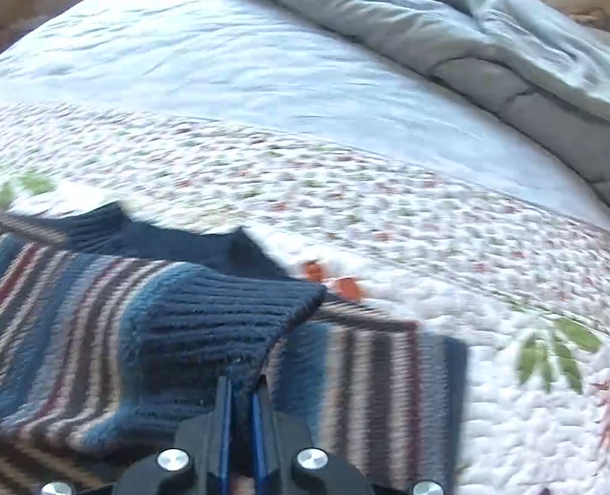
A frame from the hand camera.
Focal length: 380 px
what is distance of the point at x=507, y=260 to the camera
Measure in cm.
That's 35 cm.

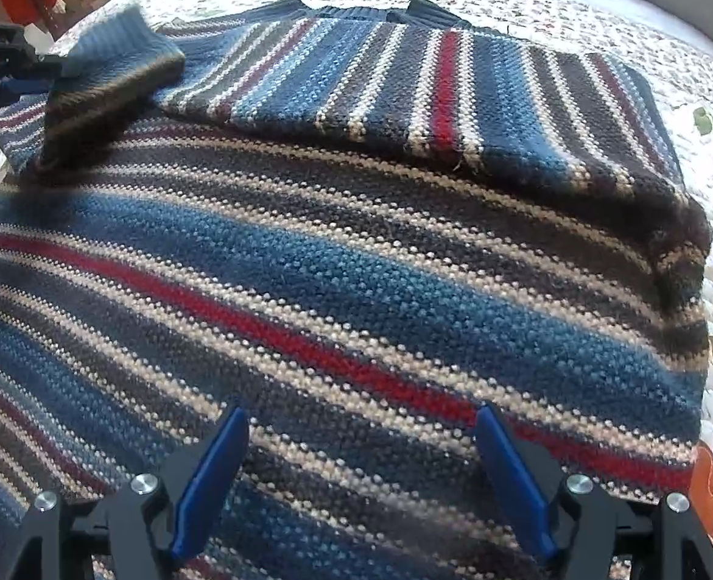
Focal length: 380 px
what is distance of the point at x=259, y=4 to the camera
Measure in cm.
That's 33 cm.

